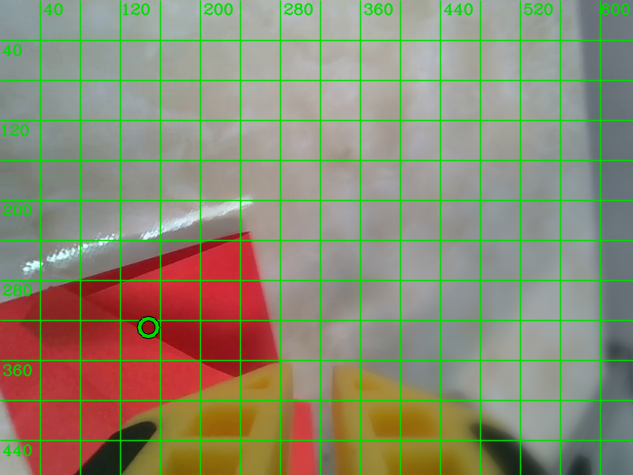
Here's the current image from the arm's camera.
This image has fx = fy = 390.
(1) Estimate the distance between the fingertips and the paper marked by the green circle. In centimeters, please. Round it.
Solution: 7
